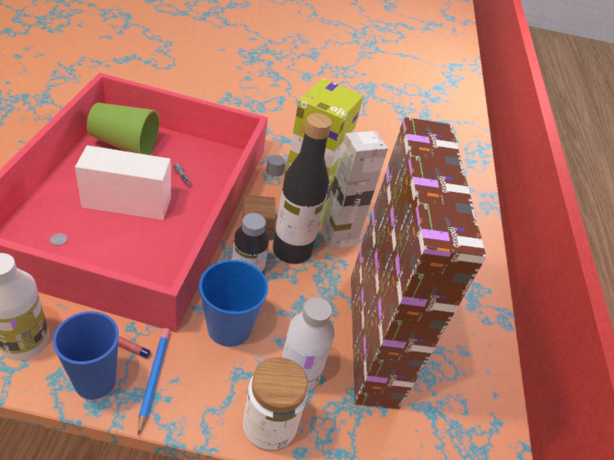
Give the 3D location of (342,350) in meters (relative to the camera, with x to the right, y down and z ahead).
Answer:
(0.046, 0.156, 0.742)

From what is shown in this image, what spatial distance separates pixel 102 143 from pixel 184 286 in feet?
1.26

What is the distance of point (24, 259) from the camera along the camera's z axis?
68.7 cm

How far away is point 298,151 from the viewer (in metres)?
0.81

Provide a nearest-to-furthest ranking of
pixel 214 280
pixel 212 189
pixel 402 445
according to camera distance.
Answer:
pixel 402 445 < pixel 214 280 < pixel 212 189

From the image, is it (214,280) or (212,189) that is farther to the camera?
(212,189)

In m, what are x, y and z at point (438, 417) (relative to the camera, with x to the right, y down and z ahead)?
(0.159, 0.228, 0.696)

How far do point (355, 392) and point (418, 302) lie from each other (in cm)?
19.8

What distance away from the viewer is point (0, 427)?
4.425ft

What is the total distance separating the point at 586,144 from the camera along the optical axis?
105.08 inches

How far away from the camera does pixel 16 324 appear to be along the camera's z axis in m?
0.61

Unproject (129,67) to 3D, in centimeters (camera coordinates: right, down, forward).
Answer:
(-35.2, -32.2, 112.8)

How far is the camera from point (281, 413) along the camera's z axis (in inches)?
22.70

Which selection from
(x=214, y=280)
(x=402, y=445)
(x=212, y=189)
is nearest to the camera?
(x=402, y=445)

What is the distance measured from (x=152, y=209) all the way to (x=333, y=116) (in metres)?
0.30

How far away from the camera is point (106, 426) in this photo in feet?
2.04

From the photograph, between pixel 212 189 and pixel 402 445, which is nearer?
pixel 402 445

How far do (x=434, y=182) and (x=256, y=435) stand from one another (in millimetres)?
327

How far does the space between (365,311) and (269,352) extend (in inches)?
5.25

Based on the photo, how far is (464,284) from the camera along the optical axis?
0.53m

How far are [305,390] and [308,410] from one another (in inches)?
4.18

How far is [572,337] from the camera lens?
75.7 centimetres
